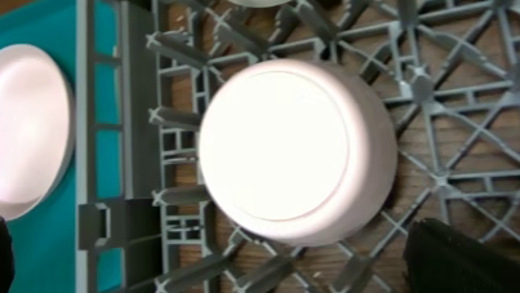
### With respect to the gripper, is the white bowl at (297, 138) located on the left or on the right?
right

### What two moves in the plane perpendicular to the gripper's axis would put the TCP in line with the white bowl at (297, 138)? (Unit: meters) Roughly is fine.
right by 0.05 meters / down by 0.05 meters

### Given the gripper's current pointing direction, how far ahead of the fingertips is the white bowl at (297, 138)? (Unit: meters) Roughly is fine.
0.12 meters

